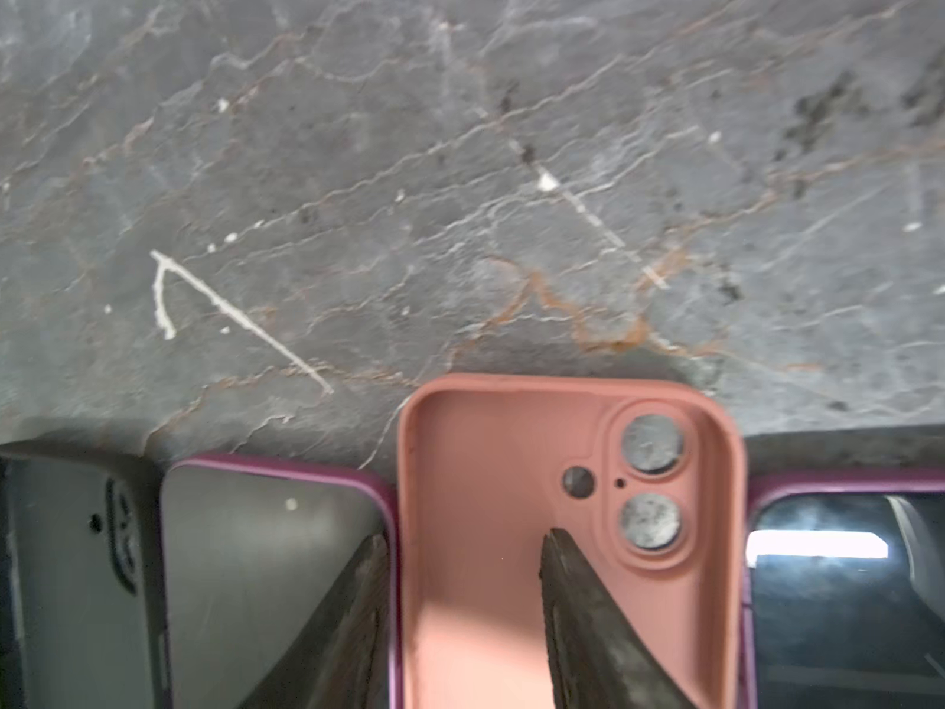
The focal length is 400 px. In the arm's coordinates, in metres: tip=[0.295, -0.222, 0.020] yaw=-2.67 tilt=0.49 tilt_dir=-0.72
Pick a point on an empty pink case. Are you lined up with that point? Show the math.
Empty pink case: at (513, 441)
Where the gripper would land: (470, 547)
Gap right in the picture ≈ 0.011 m
Gap up in the picture ≈ 0.027 m
Picture right, in the arm's axes = (cos(yaw), sin(yaw)) = (cos(-2.67), sin(-2.67)) = (-0.891, -0.454)
Picture up, in the arm's axes = (-sin(yaw), cos(yaw)) = (0.454, -0.891)
Move = gap right × picture right + gap up × picture up = 0.011 × (-0.891, -0.454) + 0.027 × (0.454, -0.891) = (0.002, -0.029) m
Goal = tip + move = (0.295, -0.222) + (0.002, -0.029) = (0.297, -0.251) m
Distance to move = √(0.002² + (-0.029)²) = 0.029 m
Lined up (within 0.02 m)? 0.029 ≥ 0.02, so no
